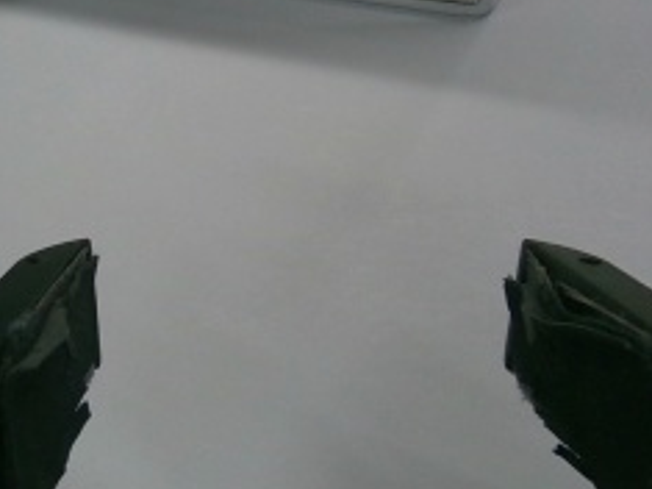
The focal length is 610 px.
From the camera's point of view, is the spot at pixel (48, 284) more than 40 millimeters away? True or false? -> true
Judging from the image, how far is the spot at pixel (547, 309) from the spot at pixel (278, 131)? A rough figure will do. -> 149 millimeters
Camera-to-spot at pixel (65, 362) range? A rough figure will do. -> 80 millimeters
Are the camera and the spot at pixel (522, 487) less than 90 millimeters apart? True or false? -> false
the spot at pixel (309, 320) further from lens than the spot at pixel (625, 418)
True or false? -> true
Depth estimate for the spot at pixel (278, 131), please. A rough figure will do. -> 222 millimeters
